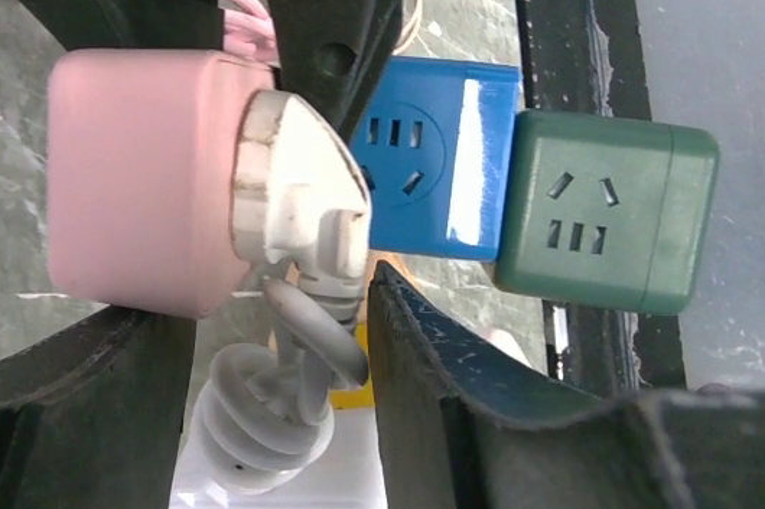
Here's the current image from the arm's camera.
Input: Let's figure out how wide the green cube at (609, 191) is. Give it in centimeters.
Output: 5.9
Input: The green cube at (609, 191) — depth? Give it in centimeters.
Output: 18.1
